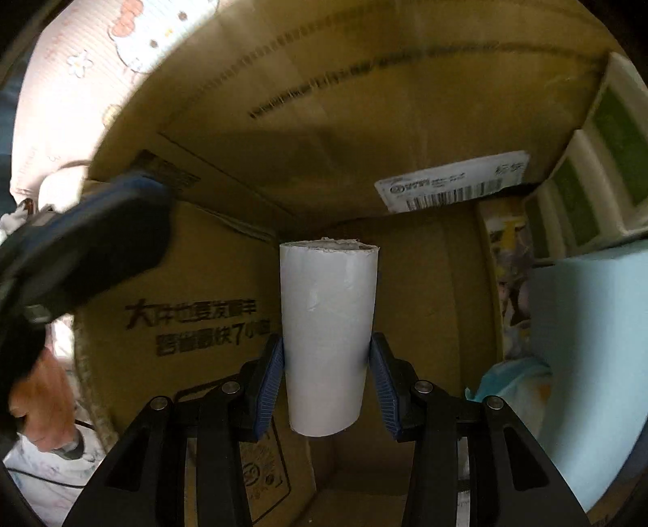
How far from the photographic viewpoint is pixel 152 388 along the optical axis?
0.275 ft

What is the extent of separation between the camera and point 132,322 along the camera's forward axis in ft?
0.271

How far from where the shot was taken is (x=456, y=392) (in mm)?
161

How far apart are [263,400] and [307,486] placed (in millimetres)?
153

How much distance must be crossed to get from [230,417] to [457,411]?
72 mm

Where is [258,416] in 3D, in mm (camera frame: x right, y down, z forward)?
(-21, 46, 68)

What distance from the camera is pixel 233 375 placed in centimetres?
12.7

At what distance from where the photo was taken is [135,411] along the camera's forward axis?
7.2cm

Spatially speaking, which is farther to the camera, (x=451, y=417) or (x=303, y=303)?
(x=303, y=303)

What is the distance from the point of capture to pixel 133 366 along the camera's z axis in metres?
0.078

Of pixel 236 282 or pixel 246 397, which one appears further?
pixel 236 282

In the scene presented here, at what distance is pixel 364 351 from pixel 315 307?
0.109ft

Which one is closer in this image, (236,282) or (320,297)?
(320,297)

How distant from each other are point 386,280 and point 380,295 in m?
0.013

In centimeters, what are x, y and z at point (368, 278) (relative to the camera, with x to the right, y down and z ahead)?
(1.8, 0.3, 10.1)

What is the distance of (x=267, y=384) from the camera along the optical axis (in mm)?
83

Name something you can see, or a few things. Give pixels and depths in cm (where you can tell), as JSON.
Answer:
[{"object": "light blue case", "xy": [587, 345]}, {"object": "brown cardboard box", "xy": [324, 129]}, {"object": "white cardboard tube", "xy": [327, 308], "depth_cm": 9.5}]

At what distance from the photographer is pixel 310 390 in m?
0.104
